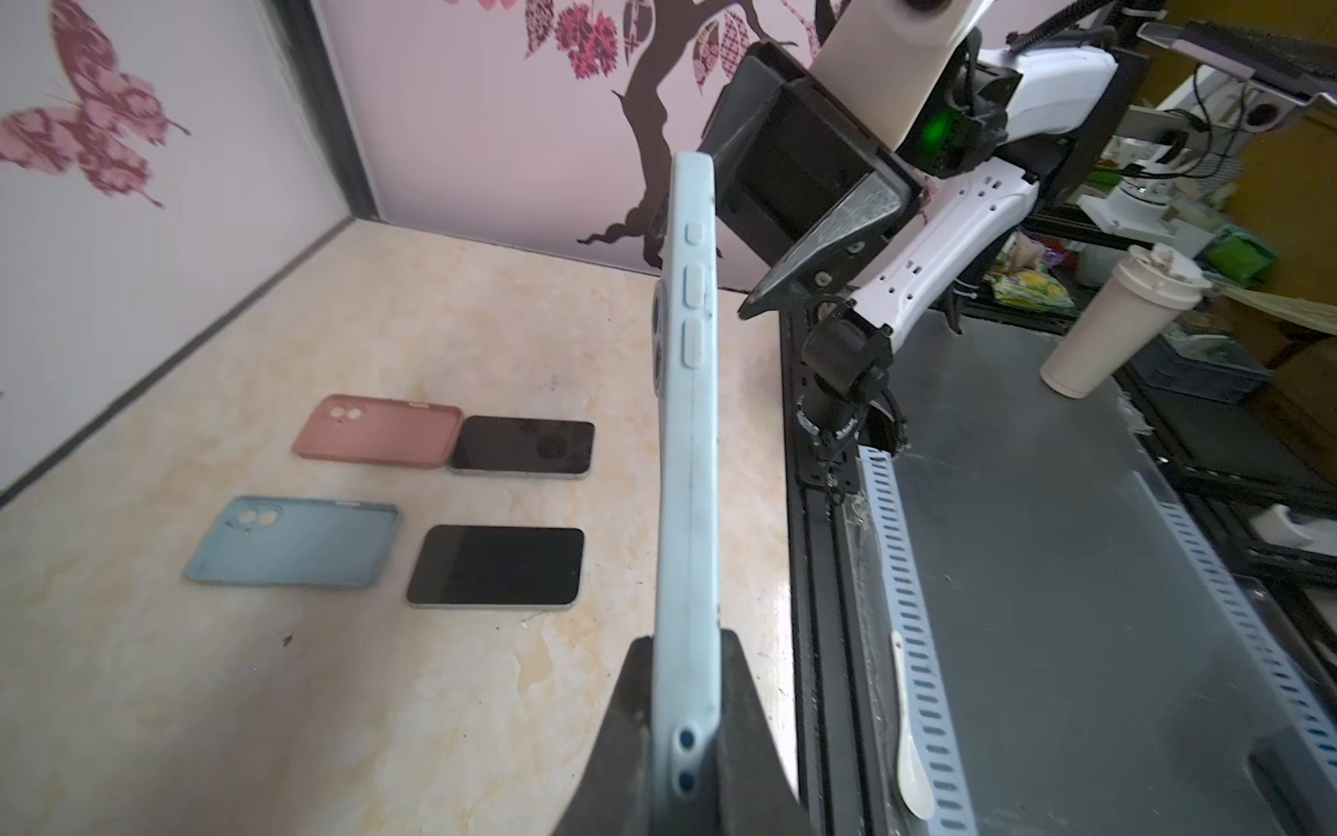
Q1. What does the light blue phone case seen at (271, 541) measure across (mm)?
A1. approx. 78 mm

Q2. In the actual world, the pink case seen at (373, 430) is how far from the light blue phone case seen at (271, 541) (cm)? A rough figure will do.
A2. approx. 13 cm

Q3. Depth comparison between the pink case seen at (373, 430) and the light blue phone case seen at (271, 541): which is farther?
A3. the pink case

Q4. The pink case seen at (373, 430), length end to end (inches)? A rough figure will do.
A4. approx. 6 in

